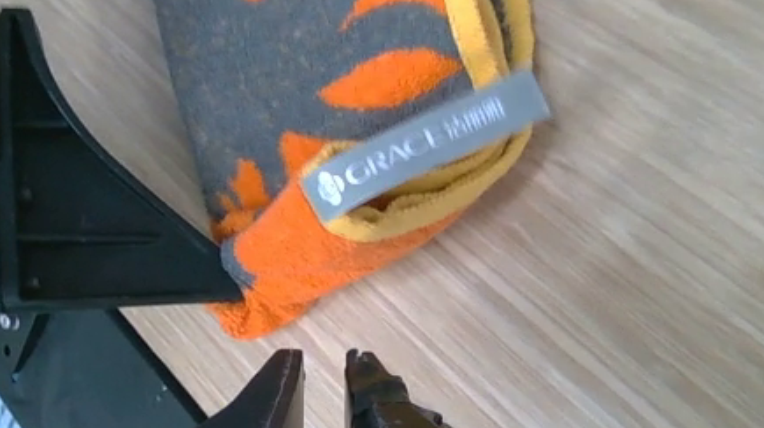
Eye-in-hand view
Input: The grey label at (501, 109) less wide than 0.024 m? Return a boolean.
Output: true
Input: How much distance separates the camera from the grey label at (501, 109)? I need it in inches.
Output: 7.5 in
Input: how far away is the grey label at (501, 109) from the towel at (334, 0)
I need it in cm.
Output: 8.1 cm
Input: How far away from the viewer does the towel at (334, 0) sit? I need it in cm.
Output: 23.5 cm
